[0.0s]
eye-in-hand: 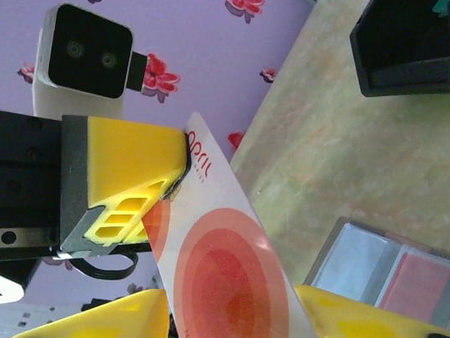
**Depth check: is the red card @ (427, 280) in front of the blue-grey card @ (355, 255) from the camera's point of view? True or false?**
true

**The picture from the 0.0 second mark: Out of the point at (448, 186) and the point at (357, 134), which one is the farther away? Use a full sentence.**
Of the point at (448, 186) and the point at (357, 134), the more remote from the camera is the point at (357, 134).

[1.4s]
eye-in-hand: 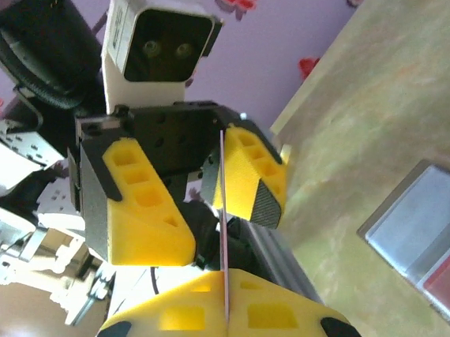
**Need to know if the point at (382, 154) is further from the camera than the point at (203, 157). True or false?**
true

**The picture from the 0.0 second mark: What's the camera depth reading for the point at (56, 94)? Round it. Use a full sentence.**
The z-distance from the camera to the point at (56, 94) is 17 centimetres.

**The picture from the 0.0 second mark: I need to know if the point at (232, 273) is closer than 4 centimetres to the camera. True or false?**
false

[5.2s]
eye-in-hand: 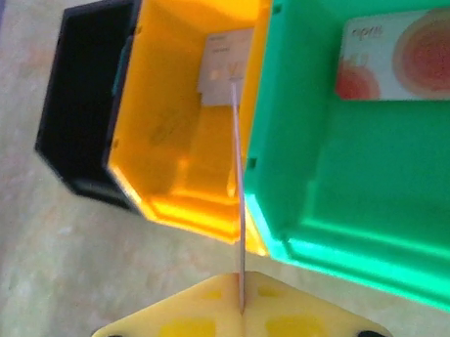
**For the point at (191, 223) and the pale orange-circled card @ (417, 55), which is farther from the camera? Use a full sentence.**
Between the point at (191, 223) and the pale orange-circled card @ (417, 55), the greater distance from the camera belongs to the point at (191, 223).

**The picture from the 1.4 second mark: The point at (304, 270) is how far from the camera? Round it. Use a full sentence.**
The picture puts the point at (304, 270) at a depth of 38 centimetres.

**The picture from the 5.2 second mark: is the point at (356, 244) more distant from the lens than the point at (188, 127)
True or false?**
false

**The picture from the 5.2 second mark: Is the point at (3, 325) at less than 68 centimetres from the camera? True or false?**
true

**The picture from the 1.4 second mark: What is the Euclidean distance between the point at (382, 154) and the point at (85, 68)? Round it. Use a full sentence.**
distance from the point at (382, 154) to the point at (85, 68) is roughly 33 centimetres

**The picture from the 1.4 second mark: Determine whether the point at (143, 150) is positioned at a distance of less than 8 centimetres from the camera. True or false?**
false

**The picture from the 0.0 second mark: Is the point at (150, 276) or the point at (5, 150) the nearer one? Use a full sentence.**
When the point at (150, 276) and the point at (5, 150) are compared by distance to the camera, the closer is the point at (5, 150).

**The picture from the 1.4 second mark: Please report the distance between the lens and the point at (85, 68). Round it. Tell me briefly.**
The scene depth at the point at (85, 68) is 21 centimetres.

